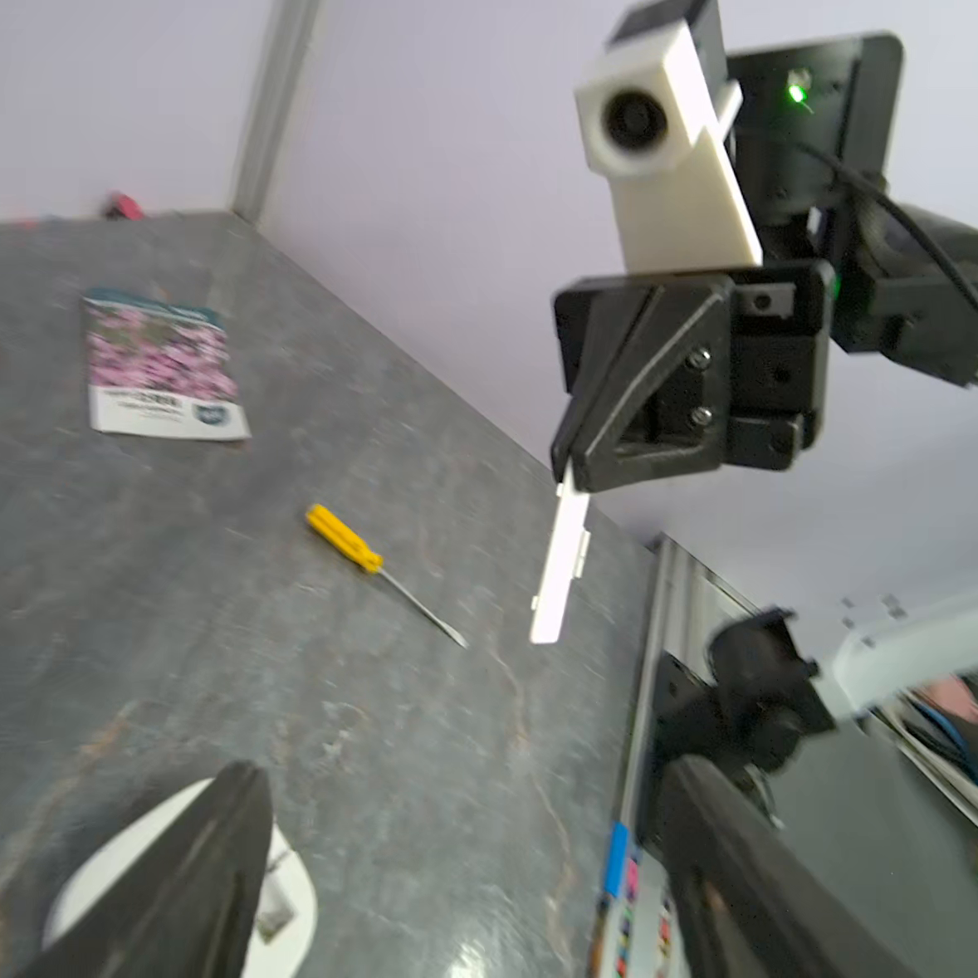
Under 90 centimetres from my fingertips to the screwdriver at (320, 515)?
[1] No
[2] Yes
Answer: 2
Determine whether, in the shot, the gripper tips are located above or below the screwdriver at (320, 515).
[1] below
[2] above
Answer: 1
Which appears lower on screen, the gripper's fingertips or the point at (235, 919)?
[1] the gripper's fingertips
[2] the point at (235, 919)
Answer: 2
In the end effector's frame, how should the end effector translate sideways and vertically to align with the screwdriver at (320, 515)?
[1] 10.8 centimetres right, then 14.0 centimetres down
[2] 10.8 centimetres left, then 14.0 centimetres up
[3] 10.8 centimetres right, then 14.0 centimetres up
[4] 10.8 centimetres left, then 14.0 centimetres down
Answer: 4
